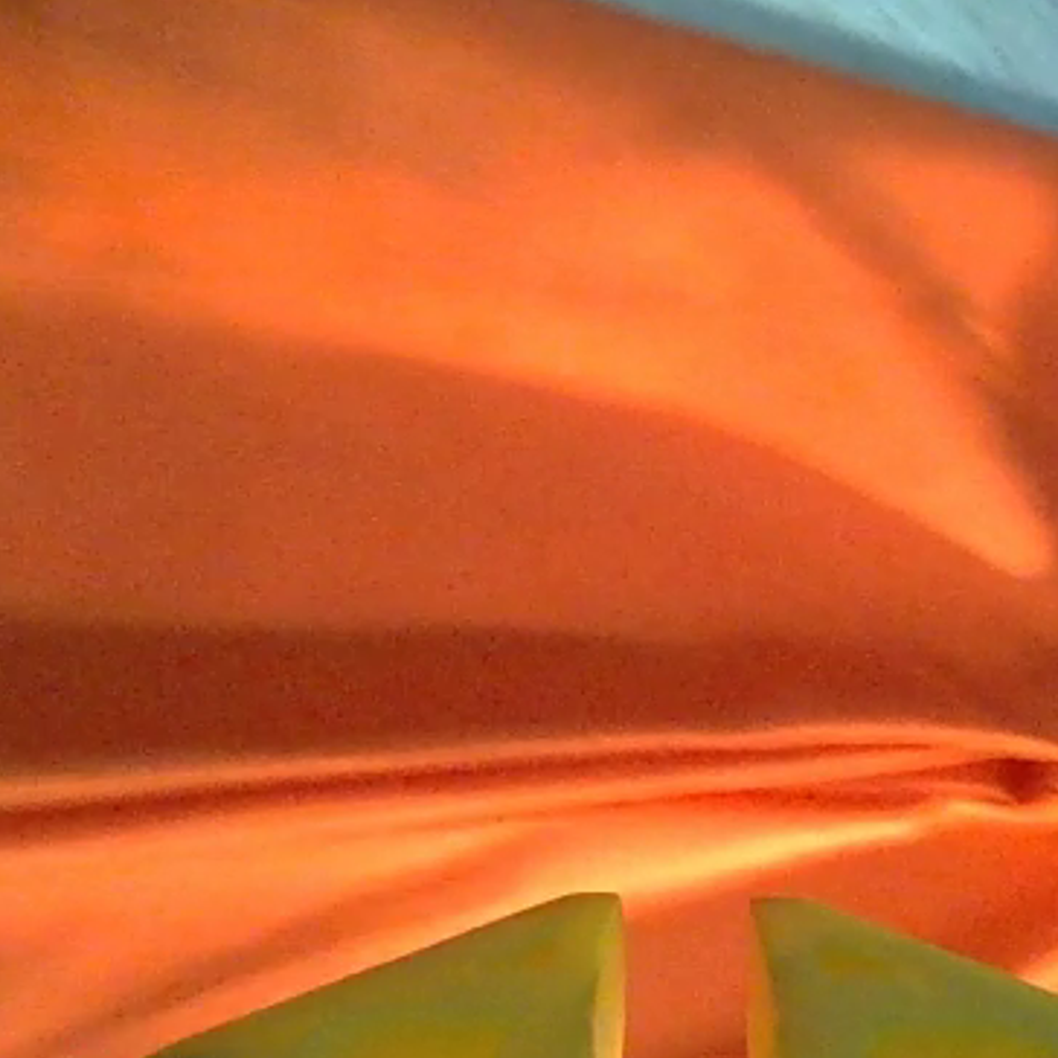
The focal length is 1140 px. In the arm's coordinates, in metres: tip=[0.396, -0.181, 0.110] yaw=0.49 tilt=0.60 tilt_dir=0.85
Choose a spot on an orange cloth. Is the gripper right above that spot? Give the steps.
Orange cloth: at (399, 443)
Where the gripper would land: (356, 631)
Offset right in the image ≈ 0.009 m
Offset up in the image ≈ 0.027 m
Image right, in the arm's axes = (cos(yaw), sin(yaw)) = (cos(0.49), sin(0.49)) = (0.882, 0.471)
Image up, in the arm's axes = (-sin(yaw), cos(yaw)) = (-0.471, 0.882)
Move = offset right · image right + offset up · image up = 0.009 · (0.882, 0.471) + 0.027 · (-0.471, 0.882) = (-0.005, 0.028) m
New position = tip + move = (0.396, -0.181) + (-0.005, 0.028) = (0.391, -0.153) m
Distance to move = √((-0.005)² + 0.028²) = 0.028 m
Lined up (within 0.02 m)? 0.028 ≥ 0.02, so no
